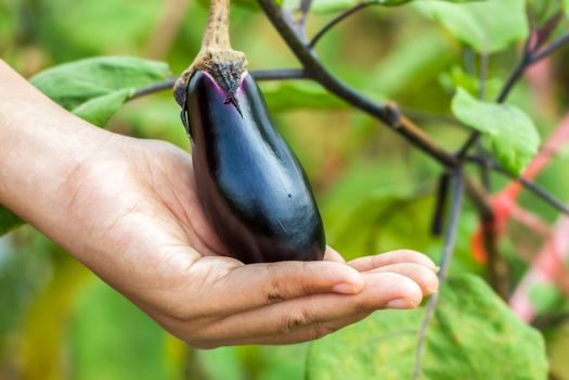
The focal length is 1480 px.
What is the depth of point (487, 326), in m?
0.827
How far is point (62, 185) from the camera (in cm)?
70.0
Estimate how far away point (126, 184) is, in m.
0.695
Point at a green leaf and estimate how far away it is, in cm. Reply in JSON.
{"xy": [99, 84], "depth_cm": 81.8}
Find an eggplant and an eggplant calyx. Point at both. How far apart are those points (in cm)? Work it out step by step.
Eggplant: pixel (249, 176), depth ≈ 67.1 cm
Eggplant calyx: pixel (218, 71), depth ≈ 67.4 cm
Difference across the image ≈ 5.0 cm
Depth difference = 67.4 - 67.1 = 0.3 cm
Total distance = √(difference across the image² + depth difference²) = √(5.0² + 0.3²) = 5.0 cm
